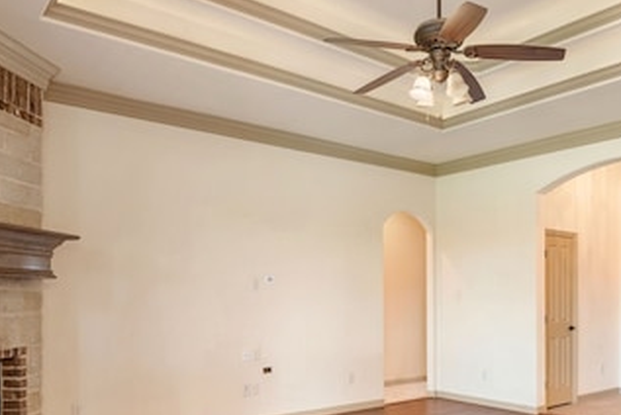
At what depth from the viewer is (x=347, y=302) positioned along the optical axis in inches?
258

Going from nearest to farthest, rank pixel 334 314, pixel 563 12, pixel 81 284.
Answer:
pixel 563 12 → pixel 81 284 → pixel 334 314

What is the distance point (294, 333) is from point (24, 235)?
2.81m

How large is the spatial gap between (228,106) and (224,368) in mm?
2443

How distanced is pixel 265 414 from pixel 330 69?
3.38 meters

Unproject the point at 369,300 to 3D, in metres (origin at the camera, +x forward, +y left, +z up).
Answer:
(6.74, -0.70, -1.11)

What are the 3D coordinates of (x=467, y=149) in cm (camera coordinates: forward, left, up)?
(673, -185, 66)

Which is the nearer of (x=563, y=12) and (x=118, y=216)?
(x=563, y=12)

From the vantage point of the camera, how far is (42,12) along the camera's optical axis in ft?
13.1

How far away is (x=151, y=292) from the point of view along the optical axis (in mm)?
5342

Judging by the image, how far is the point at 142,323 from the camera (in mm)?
5241

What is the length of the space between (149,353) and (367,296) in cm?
255

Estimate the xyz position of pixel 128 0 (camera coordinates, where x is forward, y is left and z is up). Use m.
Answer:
(4.30, 1.16, 1.33)

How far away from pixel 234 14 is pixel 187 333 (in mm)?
2773

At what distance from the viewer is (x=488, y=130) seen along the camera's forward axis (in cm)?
589

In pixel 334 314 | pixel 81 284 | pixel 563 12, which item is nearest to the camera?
pixel 563 12

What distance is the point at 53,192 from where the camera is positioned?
16.5ft

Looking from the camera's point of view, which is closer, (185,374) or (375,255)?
(185,374)

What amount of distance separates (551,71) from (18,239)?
13.8 ft

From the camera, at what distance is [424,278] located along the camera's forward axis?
356 inches

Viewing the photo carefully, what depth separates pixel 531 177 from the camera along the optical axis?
6331mm

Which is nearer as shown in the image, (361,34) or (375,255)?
(361,34)

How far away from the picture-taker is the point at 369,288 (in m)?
6.75
